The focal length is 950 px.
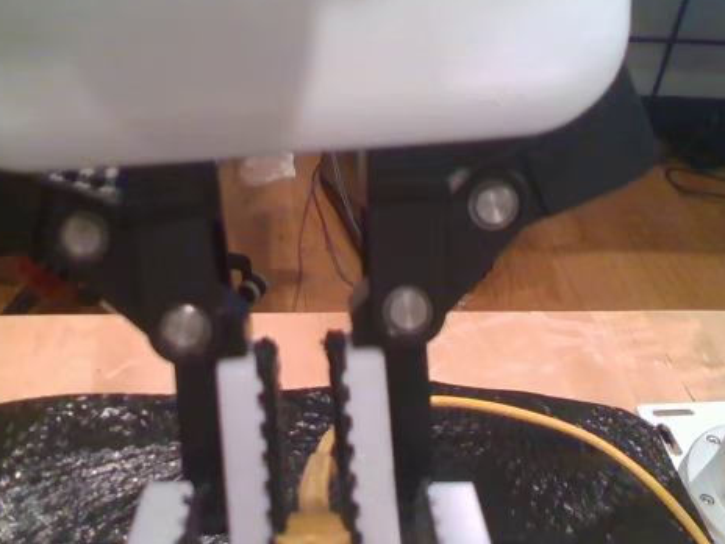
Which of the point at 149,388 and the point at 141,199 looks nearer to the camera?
the point at 141,199

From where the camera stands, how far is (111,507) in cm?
47.8

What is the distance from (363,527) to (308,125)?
0.058m

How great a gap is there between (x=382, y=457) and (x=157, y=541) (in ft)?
0.113

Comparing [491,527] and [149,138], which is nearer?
[149,138]

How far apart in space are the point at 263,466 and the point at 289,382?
0.556 metres

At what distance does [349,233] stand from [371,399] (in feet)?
6.502

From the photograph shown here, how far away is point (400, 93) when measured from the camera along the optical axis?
0.109 metres

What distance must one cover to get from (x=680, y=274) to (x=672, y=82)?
0.610 m

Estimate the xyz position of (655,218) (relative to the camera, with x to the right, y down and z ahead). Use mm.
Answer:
(720, -132, 2387)

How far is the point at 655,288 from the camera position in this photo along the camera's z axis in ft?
7.113

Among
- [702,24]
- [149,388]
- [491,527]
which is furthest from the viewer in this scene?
[702,24]

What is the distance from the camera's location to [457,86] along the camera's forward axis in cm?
10.9

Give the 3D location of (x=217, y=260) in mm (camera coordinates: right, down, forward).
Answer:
(-20, -2, 133)

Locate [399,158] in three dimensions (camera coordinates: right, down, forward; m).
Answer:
(0.005, -0.015, 0.128)

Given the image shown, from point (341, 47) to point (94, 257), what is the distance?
0.049 metres

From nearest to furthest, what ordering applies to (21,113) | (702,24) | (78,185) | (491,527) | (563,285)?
(21,113) → (78,185) → (491,527) → (563,285) → (702,24)

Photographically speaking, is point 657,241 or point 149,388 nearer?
point 149,388

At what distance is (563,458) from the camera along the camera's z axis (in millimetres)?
541

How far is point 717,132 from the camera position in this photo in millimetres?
2675

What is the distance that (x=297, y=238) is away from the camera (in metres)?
2.106

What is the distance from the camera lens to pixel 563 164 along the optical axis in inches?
5.09

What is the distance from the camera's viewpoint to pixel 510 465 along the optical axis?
1.745 feet
